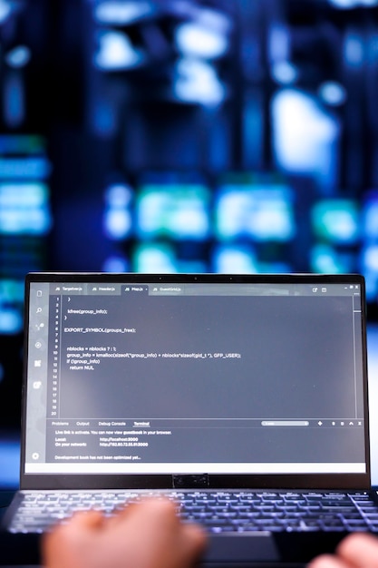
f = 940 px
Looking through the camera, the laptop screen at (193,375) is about 34.7 in away.
